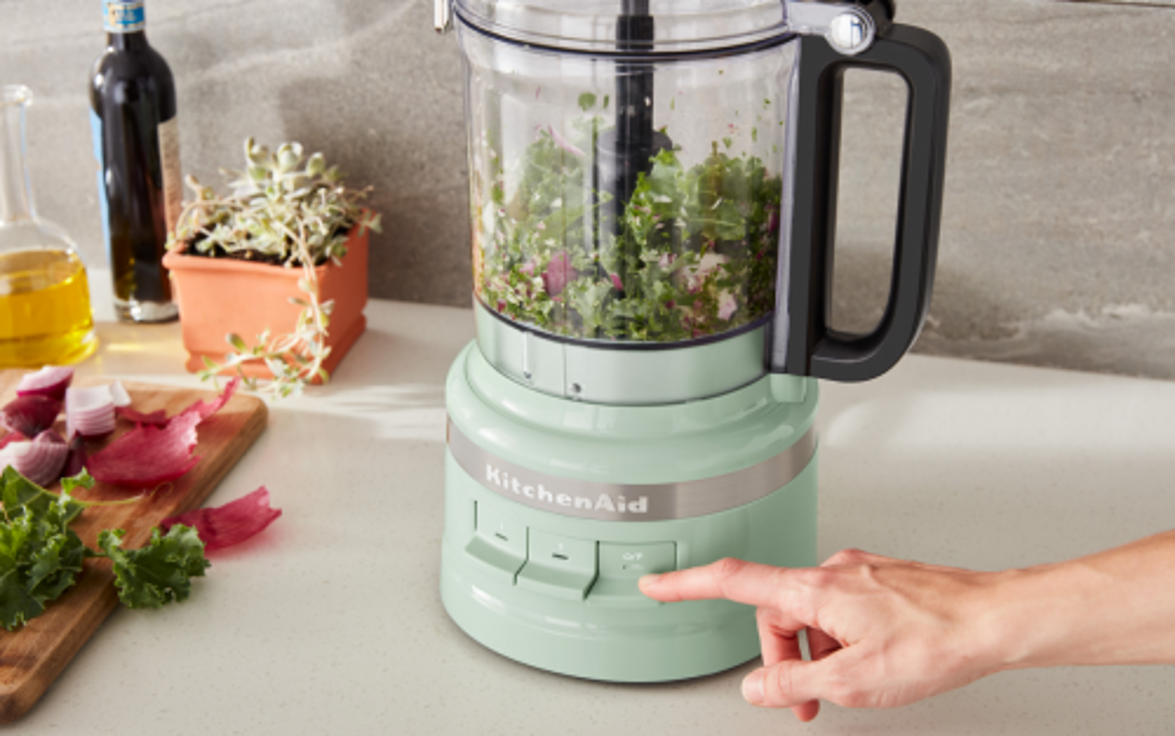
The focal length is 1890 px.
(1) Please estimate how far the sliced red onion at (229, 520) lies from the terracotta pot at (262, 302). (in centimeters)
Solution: around 19.3 cm
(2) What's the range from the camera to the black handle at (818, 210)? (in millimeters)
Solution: around 853 mm
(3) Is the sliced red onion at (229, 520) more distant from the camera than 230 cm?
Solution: no
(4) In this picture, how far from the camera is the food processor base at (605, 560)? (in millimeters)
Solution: around 872 mm
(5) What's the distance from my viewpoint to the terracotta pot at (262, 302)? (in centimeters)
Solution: around 115.5 cm
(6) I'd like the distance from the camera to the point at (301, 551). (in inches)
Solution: around 39.3 in
